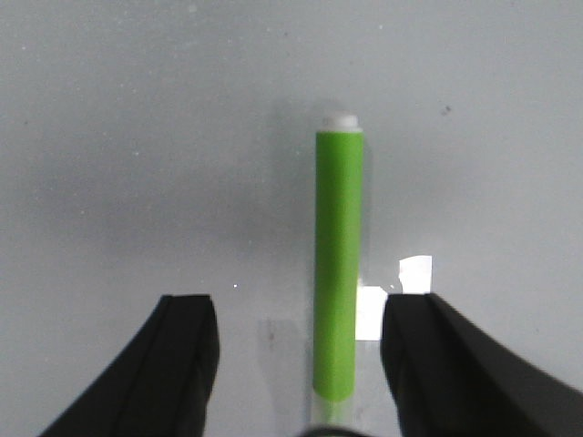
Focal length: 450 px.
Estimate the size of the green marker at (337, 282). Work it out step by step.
Real span ≈ 10.7 cm
Opposite edges: (336, 402), (340, 115)
Apparent span = √((340 - 336)² + (402 - 115)²) = 287 px
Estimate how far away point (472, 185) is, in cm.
16.2
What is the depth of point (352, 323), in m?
0.166
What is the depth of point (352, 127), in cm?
16.0
